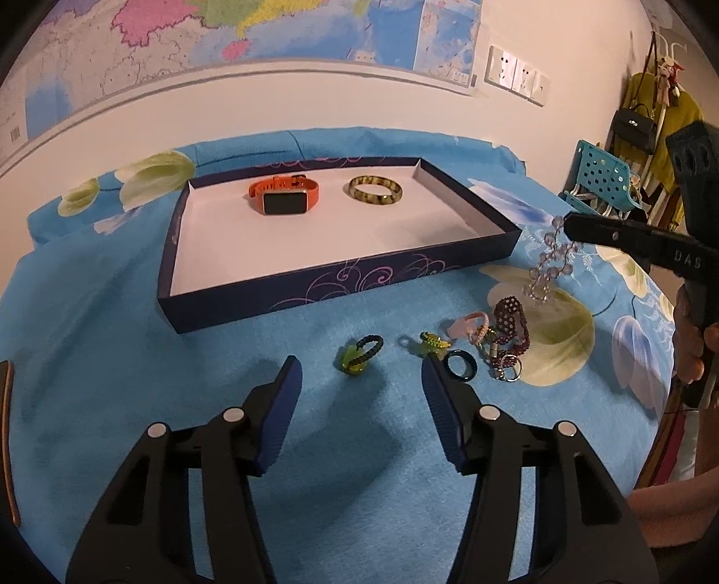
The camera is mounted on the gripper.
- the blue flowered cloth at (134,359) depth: 4.9 in.
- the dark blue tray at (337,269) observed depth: 6.5 in.
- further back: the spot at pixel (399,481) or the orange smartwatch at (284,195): The orange smartwatch at (284,195).
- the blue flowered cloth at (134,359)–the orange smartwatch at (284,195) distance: 7.3 in.
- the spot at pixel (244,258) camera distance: 7.9 in.
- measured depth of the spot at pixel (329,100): 13.3 in.
